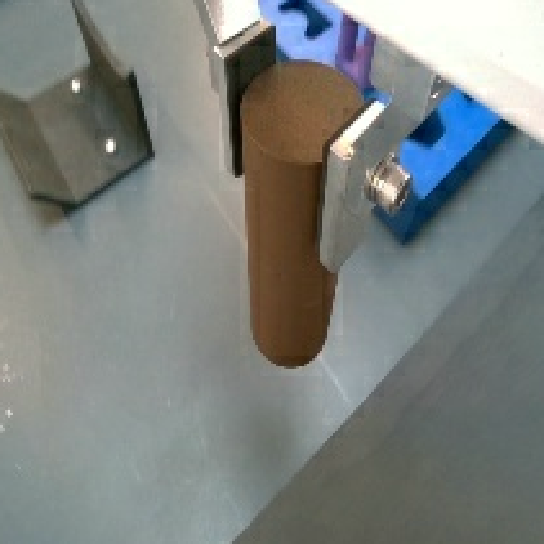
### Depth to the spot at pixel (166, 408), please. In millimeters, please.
I'd estimate 291 mm.

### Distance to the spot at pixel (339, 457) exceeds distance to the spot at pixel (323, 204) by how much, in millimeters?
About 143 mm.

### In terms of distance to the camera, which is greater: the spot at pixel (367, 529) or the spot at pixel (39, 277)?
I'd go with the spot at pixel (39, 277).

